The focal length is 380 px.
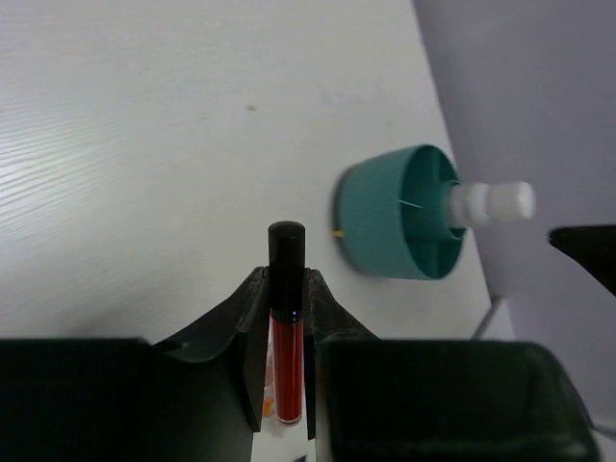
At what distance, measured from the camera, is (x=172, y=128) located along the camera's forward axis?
312mm

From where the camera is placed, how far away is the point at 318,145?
0.428 m

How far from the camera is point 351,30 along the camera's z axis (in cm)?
48.0

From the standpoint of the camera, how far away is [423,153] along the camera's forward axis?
427 millimetres

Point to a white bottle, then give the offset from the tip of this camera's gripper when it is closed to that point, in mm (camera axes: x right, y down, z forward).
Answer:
(491,201), offset (183, -47, 201)

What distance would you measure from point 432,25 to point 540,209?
364 mm

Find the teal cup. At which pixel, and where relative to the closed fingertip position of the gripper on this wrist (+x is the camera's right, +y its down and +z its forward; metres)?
(385, 217), offset (0.089, -0.034, 0.224)

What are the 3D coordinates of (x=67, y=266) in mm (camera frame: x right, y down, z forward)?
(-159, 22, 256)

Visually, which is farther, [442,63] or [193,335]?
[442,63]

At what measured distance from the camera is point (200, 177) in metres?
0.326

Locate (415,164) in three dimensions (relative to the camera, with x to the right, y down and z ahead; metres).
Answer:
(0.132, -0.081, 0.436)

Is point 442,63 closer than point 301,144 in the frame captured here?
No

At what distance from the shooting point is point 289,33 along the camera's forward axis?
40.5 centimetres

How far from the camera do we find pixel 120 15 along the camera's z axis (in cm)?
28.6

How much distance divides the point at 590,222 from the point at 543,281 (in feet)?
0.472

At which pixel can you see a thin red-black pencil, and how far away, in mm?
(287, 337), 152 mm

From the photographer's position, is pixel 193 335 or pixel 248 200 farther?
pixel 248 200

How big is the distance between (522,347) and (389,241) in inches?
13.81

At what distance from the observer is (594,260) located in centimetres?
27.6

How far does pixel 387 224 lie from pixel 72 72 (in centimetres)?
28.9
